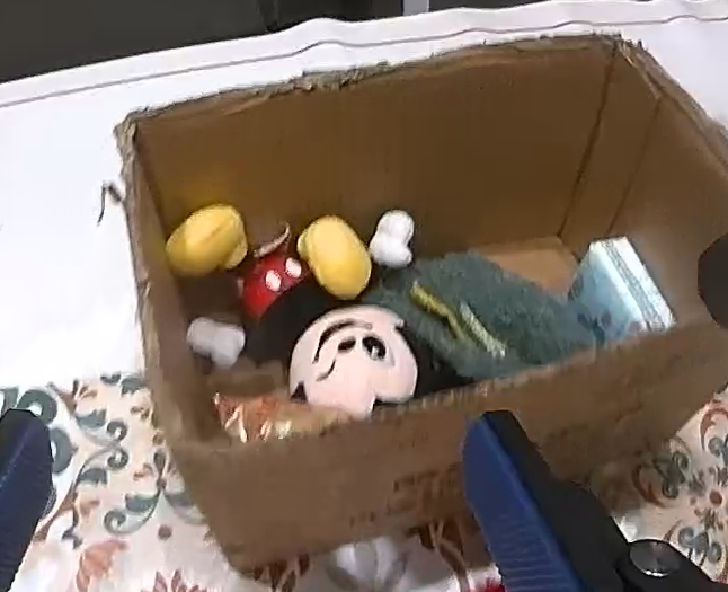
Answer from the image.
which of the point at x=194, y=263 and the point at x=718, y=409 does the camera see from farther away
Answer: The point at x=718, y=409
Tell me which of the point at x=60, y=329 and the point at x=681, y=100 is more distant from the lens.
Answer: The point at x=60, y=329
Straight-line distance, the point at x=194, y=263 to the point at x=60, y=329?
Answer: 14.0 cm
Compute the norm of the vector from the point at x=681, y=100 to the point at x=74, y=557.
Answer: 35.1 cm
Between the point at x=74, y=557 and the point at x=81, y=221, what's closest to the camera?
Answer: The point at x=74, y=557
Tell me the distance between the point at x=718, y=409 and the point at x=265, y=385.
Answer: 25.3 cm
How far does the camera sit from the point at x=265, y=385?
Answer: 34.1 cm
